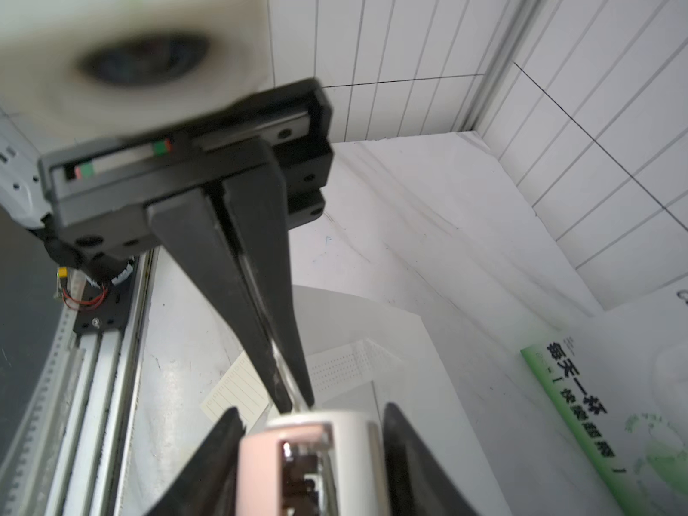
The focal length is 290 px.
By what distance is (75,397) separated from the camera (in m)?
0.331

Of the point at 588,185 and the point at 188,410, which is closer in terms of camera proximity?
the point at 188,410

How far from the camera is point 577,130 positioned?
1.782 feet

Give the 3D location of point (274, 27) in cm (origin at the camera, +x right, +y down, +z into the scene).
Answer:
(-12.4, -37.5, 49.2)

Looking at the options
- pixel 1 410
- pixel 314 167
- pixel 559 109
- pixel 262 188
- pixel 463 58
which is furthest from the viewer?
pixel 463 58

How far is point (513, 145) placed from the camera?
2.187ft

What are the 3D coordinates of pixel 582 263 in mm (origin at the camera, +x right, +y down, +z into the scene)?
(404, 10, 552)

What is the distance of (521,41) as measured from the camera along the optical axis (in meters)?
0.624

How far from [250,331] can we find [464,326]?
16.79 inches

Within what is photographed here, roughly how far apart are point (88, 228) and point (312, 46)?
573 millimetres

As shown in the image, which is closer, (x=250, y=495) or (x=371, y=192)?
(x=250, y=495)

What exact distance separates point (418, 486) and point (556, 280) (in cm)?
57.1

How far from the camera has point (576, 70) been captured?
53.5cm

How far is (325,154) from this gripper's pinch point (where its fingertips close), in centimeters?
9.9

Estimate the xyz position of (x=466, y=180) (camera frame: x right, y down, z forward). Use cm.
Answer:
(25.0, -15.1, 64.1)

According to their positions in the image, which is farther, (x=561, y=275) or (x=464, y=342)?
(x=561, y=275)

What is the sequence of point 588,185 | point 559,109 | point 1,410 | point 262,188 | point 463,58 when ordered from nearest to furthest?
point 262,188
point 1,410
point 588,185
point 559,109
point 463,58

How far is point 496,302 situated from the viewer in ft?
1.617

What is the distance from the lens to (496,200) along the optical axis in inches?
24.37

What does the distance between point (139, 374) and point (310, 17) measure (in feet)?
1.957

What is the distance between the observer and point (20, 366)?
1.108ft

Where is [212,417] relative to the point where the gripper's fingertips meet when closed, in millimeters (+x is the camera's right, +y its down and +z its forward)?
(-156, 138, 251)

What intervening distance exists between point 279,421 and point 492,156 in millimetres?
754

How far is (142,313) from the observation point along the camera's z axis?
402 mm

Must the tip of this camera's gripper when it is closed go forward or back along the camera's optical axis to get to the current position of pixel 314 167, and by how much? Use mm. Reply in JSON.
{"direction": "forward", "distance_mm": 37}

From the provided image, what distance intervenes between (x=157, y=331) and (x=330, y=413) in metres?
0.411

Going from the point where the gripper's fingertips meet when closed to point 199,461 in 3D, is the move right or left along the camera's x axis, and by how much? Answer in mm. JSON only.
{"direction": "left", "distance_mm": 24}
